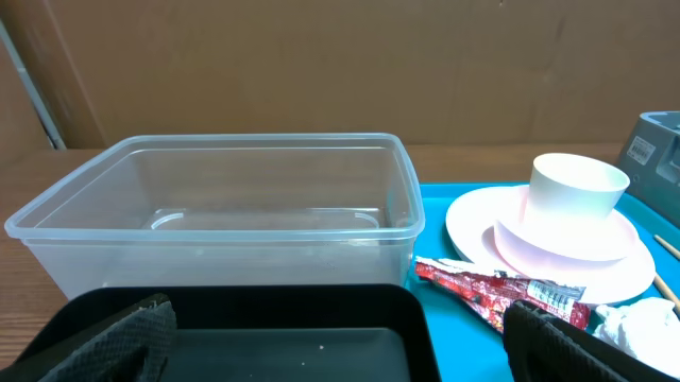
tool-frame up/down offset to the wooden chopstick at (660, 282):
down 5.4 in
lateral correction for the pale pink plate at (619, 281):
right
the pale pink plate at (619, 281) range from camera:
11.4 in
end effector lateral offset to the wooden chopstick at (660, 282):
right 11.4 in
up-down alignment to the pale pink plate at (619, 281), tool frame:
down 4.8 in
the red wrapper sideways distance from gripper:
right 4.7 in
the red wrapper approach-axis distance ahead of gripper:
5.8 in
